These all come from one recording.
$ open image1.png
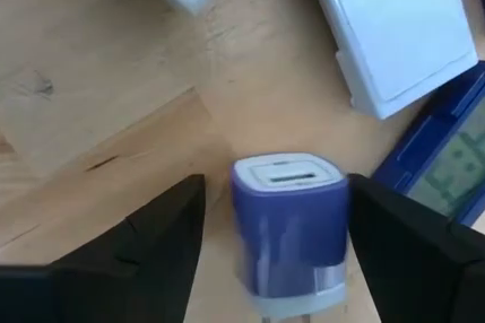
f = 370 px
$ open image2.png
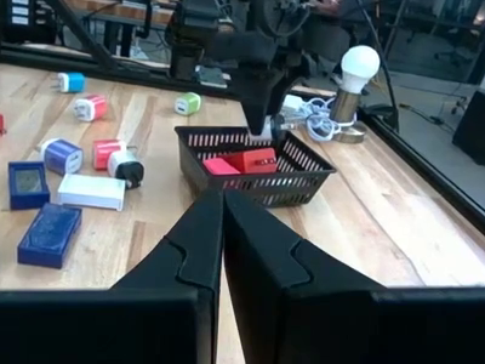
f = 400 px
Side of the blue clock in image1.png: right.
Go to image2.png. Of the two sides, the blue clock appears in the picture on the left.
